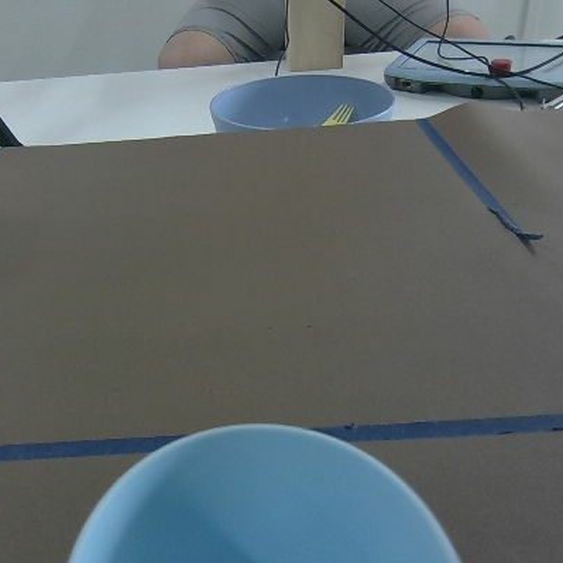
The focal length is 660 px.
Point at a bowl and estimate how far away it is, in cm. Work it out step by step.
Location: (301, 100)
Opposite edges: (210, 107), (393, 95)
Apparent span = sqrt((393 - 210)**2 + (107 - 95)**2) = 183 px
Physical span ~ 19.6 cm
Depth = focal length * physical span / apparent span = 660 * 19.6 / 183 = 70.7 cm
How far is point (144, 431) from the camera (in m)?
0.30
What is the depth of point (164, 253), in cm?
43.5
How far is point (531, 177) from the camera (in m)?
0.49
